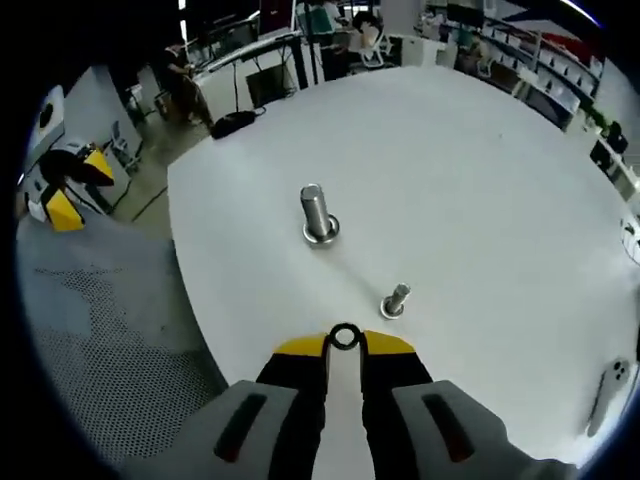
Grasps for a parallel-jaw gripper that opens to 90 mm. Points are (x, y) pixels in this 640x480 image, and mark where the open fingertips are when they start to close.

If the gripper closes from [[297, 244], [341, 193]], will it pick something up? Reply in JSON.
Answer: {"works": true}

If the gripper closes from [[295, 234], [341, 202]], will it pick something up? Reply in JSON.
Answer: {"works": true}

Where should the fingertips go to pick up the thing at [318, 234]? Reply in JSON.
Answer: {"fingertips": [[290, 211], [343, 222]]}

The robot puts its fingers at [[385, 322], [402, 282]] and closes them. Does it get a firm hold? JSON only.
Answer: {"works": true}

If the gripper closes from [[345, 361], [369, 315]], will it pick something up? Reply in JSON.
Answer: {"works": false, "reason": "misses"}

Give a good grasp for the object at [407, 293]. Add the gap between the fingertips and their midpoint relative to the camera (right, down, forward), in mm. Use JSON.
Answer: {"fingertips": [[381, 328], [407, 277]], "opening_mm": 45, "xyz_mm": [44, 46, 149]}

